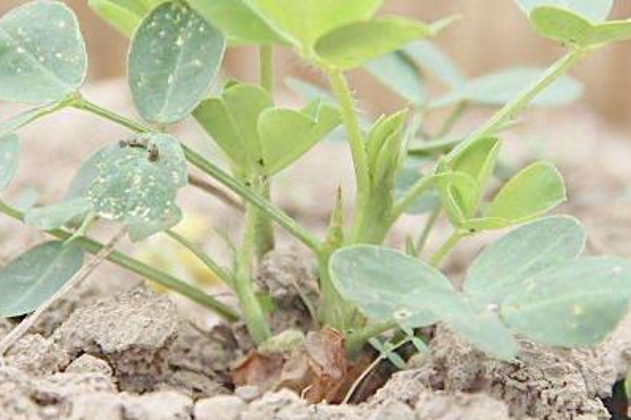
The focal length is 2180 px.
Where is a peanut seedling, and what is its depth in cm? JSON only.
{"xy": [262, 138], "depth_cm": 36.3}
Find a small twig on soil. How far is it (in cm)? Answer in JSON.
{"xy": [53, 300], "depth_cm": 36.9}
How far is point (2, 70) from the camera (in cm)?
36.6
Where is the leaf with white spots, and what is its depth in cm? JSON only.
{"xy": [573, 301], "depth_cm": 32.9}
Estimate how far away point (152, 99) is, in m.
0.363
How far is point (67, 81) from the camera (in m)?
0.364
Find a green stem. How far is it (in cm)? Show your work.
Pixel: (214, 175)
Endpoints: (81, 99), (319, 241)
Size in the image = √((319 - 81)² + (241 - 99)²) = 277 px
Physical size ≈ 4.6 cm
Distance from the camera = focal length × physical size / size in the image = 2180 × 4.6 / 277 = 36.2 cm
